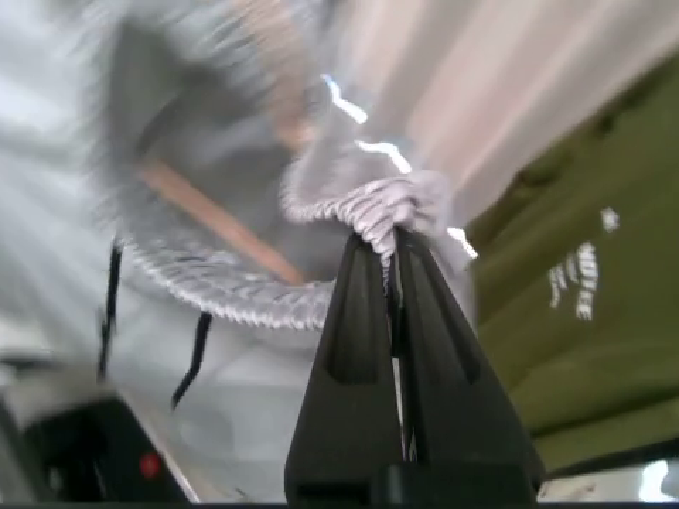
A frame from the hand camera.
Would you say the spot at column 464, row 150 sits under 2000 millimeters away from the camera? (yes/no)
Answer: Yes.
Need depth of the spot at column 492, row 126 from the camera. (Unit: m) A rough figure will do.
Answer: 1.34 meters.
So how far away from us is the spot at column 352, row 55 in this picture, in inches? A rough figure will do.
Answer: 65 inches.
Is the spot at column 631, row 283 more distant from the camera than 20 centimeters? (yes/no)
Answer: Yes.
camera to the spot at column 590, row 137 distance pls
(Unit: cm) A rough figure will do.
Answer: 59 centimeters.
